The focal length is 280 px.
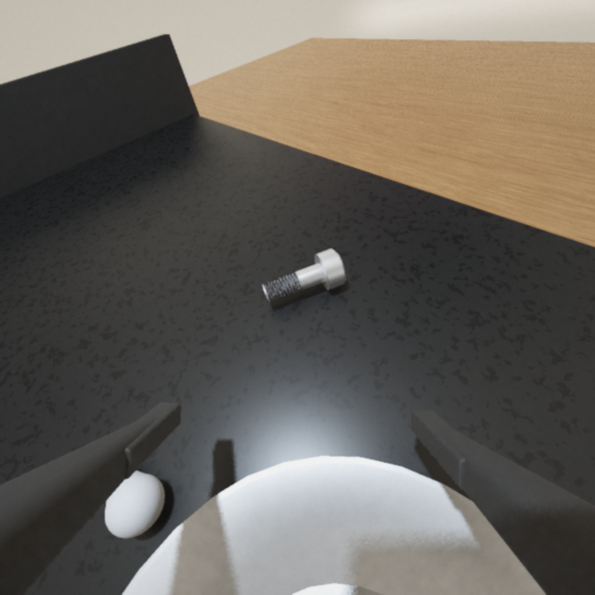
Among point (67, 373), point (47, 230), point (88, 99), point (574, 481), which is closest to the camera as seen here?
point (574, 481)

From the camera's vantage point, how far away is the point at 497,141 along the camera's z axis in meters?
1.790

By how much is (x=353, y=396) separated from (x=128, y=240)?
0.981 feet

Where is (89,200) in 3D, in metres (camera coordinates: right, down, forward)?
(-0.296, -0.139, 0.395)

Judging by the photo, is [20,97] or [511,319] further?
[20,97]

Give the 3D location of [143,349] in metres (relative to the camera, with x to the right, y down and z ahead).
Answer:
(-0.122, 0.041, 0.219)

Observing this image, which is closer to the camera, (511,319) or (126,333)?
(511,319)

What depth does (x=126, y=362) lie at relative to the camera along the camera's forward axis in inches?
8.40

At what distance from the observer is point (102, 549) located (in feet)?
0.471

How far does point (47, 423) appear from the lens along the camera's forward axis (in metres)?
0.192

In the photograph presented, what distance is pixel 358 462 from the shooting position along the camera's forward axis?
0.133m

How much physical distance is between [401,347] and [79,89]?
0.614m

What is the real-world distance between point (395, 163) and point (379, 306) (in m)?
1.916

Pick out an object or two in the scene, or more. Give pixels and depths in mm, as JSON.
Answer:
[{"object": "bulb", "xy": [134, 505], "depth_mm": 133}, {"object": "bolt", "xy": [310, 276], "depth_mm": 213}]

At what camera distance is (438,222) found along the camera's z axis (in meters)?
0.261

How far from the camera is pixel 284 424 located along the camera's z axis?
0.169 meters

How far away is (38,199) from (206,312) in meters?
0.404

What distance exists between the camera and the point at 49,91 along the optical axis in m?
0.423
